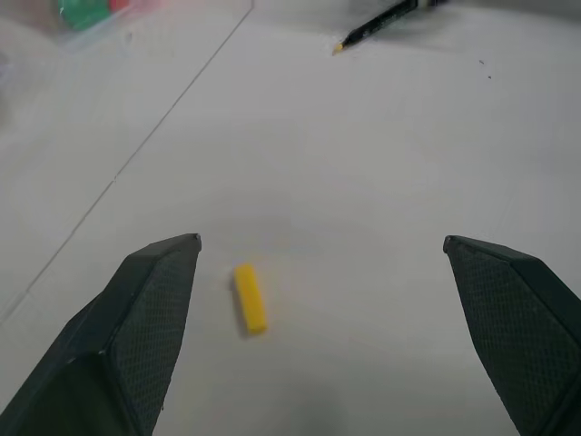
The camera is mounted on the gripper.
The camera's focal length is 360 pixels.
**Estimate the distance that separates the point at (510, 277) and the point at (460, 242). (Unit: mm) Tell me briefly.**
Around 23 millimetres.

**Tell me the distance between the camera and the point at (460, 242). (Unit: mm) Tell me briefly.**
95 millimetres.

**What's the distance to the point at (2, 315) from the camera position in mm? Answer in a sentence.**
Its depth is about 203 millimetres.

